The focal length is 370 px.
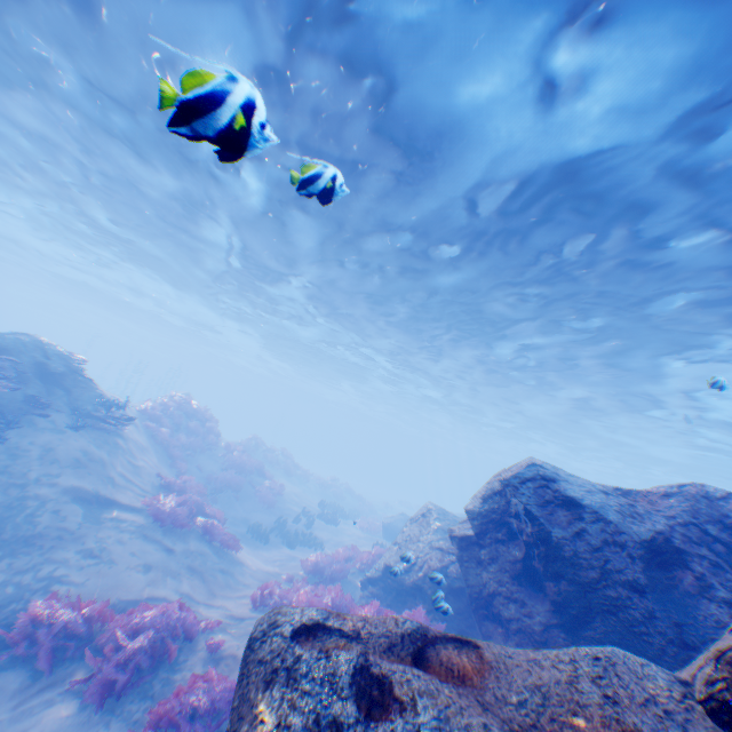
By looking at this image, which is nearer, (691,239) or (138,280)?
(691,239)

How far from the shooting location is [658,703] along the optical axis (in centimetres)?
240

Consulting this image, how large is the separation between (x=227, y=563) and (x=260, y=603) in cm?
245

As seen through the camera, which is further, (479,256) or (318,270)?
(318,270)

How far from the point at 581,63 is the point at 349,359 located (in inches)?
1188

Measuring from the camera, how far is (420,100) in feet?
29.0

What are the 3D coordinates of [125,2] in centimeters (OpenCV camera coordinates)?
(-580, -874, 881)

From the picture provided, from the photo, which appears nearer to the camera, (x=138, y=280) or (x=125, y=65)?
(x=125, y=65)

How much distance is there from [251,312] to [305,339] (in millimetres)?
5421

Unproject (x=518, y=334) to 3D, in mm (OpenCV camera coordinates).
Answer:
(8050, -1658, 19297)

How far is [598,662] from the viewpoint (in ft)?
9.25

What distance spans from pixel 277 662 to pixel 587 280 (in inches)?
577

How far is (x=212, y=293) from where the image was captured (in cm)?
2930

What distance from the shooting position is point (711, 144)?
7.80 meters

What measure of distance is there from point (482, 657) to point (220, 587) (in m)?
9.28

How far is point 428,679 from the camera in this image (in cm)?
281

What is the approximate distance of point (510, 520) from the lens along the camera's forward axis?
7070 mm

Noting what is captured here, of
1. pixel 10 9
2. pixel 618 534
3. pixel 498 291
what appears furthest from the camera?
pixel 498 291

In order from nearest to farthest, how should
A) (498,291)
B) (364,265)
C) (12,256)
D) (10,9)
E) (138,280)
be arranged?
(10,9), (498,291), (364,265), (138,280), (12,256)

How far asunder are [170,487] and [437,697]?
552 inches

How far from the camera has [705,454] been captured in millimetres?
29578

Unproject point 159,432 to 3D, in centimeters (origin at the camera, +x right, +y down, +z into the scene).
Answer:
(-1013, 328, 1795)

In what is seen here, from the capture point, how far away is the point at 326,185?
384cm
